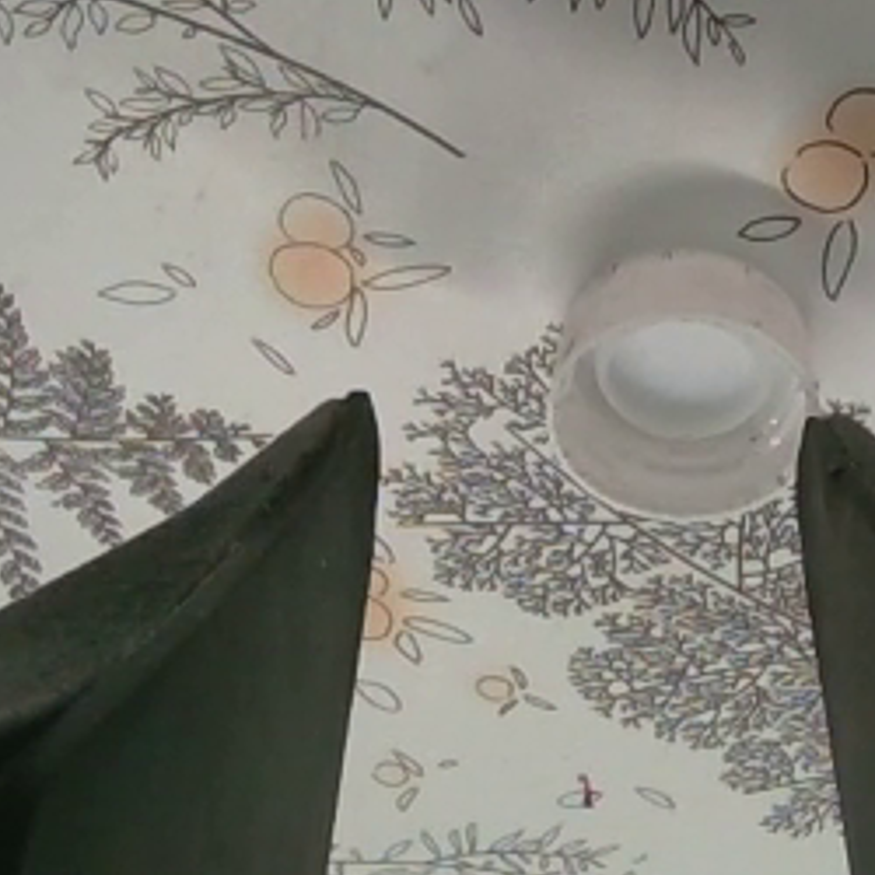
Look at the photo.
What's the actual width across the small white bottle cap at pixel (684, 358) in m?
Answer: 0.031 meters
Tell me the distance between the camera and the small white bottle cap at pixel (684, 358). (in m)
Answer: 0.168 meters
